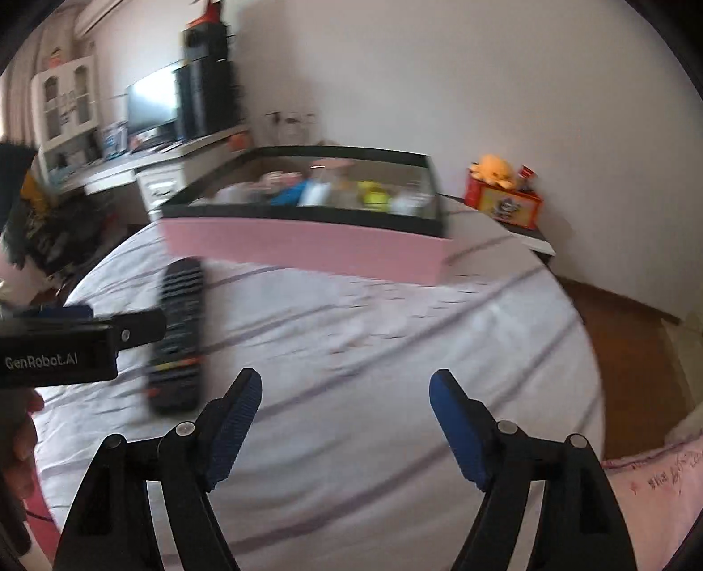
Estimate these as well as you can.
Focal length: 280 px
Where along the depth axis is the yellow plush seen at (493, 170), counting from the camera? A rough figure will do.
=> around 0.95 meters
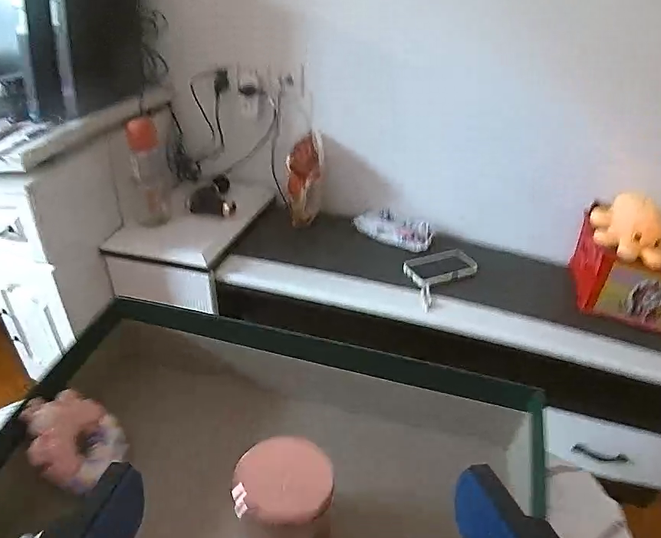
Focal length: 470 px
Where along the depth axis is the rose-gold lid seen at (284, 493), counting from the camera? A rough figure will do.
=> around 0.19 meters
